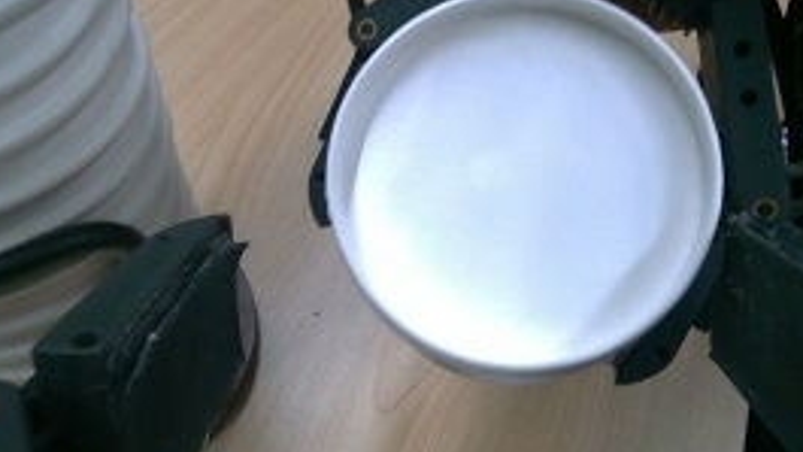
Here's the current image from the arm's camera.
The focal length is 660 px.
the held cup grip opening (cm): 6.1
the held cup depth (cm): 10.7
